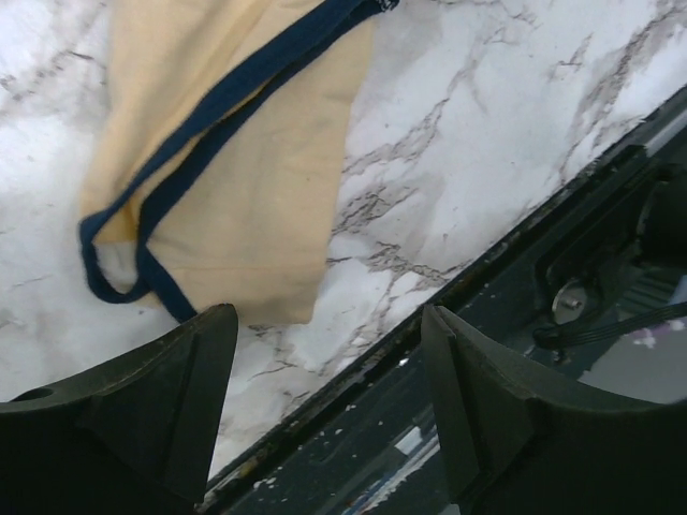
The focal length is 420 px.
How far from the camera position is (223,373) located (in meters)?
0.13

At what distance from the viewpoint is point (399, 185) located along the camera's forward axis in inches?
7.38

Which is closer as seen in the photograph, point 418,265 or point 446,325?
point 446,325

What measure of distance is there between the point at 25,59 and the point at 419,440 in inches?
9.65

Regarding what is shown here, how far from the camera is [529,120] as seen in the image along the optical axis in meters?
0.21

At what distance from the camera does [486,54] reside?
188mm

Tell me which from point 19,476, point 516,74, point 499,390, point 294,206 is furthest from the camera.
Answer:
point 516,74

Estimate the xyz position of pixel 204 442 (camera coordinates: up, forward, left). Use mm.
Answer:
(-50, 115, 39)

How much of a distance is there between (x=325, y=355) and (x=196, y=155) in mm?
105

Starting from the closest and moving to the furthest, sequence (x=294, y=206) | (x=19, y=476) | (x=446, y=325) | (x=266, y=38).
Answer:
(x=19, y=476) < (x=446, y=325) < (x=266, y=38) < (x=294, y=206)

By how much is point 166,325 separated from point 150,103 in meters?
0.08

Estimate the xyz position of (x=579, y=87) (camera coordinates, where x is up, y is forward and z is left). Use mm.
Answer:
(93, 221, -123)

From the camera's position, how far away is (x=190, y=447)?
4.14 inches

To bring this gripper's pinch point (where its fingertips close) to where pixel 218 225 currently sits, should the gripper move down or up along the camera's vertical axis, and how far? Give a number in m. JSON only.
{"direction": "up", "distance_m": 0.033}

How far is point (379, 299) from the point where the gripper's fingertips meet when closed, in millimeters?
56

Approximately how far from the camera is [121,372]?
0.279 ft

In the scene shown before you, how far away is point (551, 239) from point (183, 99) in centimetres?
21.0

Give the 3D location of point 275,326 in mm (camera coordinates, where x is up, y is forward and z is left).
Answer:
(-27, 180, 31)

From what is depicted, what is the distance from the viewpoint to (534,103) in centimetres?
20.9

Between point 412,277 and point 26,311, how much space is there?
0.506 ft

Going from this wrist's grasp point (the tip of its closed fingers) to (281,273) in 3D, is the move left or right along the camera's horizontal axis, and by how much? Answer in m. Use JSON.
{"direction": "left", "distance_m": 0.020}

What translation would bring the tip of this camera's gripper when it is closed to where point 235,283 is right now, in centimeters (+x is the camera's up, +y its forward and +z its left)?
(1.1, 1.7, 3.7)

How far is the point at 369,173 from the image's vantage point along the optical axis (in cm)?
17.9

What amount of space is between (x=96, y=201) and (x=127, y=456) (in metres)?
0.09

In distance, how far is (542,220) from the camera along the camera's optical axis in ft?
0.79

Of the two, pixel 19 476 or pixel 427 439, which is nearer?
pixel 19 476

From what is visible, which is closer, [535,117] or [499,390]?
[499,390]
